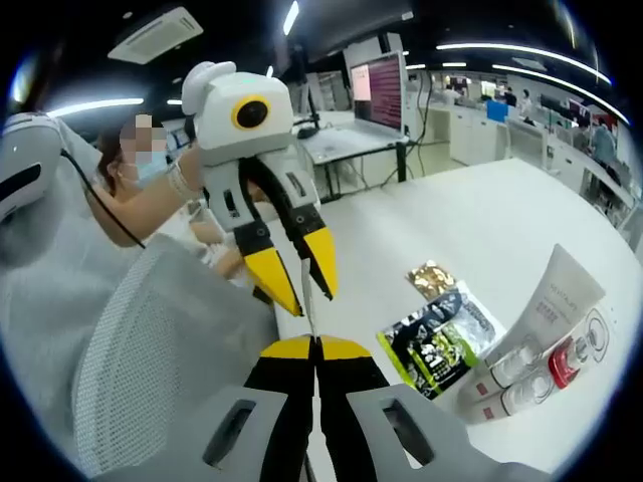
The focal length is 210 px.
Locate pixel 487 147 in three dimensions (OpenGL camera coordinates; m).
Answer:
(1.946, 1.092, -1.681)

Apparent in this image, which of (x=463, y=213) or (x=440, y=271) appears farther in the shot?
(x=463, y=213)

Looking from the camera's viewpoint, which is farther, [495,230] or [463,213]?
[463,213]

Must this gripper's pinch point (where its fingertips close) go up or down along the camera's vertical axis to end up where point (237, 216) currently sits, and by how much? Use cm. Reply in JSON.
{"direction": "up", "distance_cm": 7.3}

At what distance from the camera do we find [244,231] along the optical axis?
0.439 ft

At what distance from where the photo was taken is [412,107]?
8.780ft

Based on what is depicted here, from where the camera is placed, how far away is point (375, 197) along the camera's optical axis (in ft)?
1.757

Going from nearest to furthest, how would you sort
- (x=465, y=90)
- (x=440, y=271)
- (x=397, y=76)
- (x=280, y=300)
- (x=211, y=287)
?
(x=280, y=300), (x=211, y=287), (x=440, y=271), (x=397, y=76), (x=465, y=90)

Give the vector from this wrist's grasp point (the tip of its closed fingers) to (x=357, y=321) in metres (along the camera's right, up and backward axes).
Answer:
(0.043, -0.055, -0.150)

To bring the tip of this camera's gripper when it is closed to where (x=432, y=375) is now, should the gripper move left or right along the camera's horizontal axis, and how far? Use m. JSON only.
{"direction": "right", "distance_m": 0.123}

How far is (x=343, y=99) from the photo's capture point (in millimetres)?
3926

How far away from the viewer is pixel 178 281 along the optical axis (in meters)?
0.202

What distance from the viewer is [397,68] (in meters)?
0.365

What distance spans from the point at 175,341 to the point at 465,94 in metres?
4.510

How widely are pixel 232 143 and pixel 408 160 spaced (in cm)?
299.0

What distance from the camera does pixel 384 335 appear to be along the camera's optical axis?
9.83 inches

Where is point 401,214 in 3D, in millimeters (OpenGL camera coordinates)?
(188, 63, -453)

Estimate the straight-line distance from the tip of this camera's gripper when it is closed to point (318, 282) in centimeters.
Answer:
3.5

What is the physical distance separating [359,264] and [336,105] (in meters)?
4.882

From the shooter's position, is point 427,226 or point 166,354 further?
point 427,226

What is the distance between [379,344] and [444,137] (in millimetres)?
3717

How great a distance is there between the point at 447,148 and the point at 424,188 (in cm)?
321.8

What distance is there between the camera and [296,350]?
8.9 centimetres

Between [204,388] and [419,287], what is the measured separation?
311 millimetres

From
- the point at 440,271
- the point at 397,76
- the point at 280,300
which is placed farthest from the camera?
the point at 397,76

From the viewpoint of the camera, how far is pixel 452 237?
1.181ft

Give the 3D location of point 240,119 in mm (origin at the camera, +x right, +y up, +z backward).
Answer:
(-52, 82, -119)
